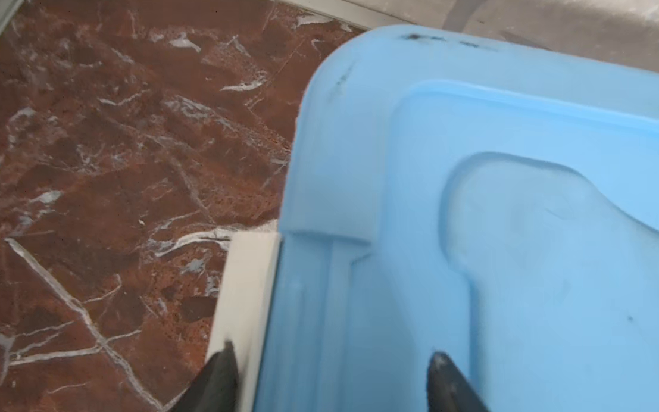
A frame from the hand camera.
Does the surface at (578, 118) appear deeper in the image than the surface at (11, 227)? no
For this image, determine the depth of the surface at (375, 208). 11.6 cm
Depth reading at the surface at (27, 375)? 25.3 cm
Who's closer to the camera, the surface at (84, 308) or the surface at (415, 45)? the surface at (415, 45)
